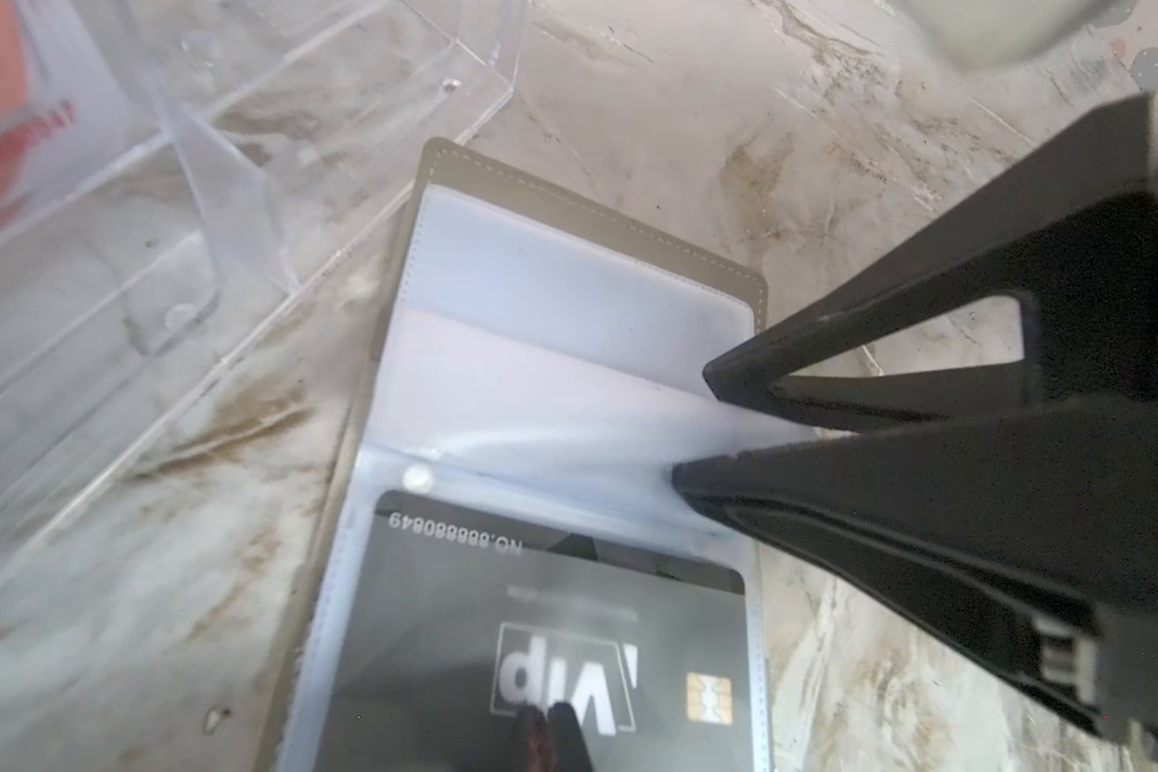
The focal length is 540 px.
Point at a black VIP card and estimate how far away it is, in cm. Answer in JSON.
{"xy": [502, 614], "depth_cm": 9.8}
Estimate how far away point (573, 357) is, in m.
0.12
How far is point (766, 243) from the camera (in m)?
0.19
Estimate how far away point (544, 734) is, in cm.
8.6
